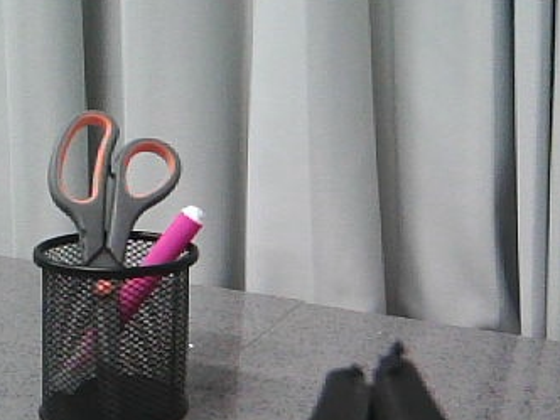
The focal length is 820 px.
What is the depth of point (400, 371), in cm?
10.9
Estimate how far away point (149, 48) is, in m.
0.714
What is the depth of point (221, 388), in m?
0.528
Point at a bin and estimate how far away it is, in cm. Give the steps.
Pixel: (117, 339)
Edges: (43, 337), (188, 332)
Span in the image = sqrt((188 - 43)^2 + (337 - 332)^2) = 145 px
Physical span: about 7.7 cm
Distance = focal length * physical span / span in the image = 820 * 7.7 / 145 = 43.5 cm
